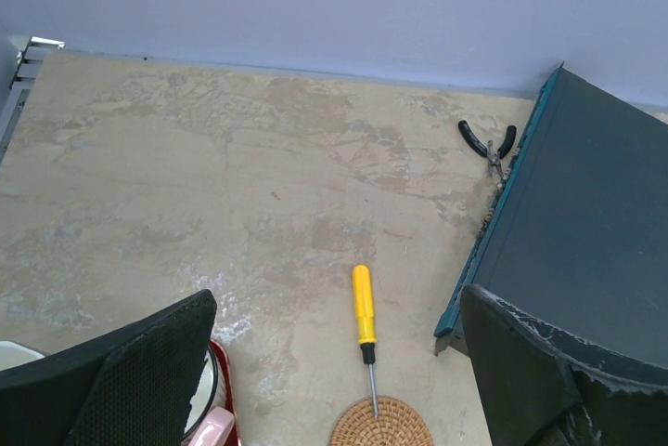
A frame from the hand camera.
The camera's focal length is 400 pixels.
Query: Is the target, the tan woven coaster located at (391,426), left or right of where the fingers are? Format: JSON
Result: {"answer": "right"}
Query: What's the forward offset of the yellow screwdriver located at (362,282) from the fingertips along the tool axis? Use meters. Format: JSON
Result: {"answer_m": 0.153}
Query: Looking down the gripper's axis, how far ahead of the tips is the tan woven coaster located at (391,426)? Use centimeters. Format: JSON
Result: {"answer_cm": 2.9}
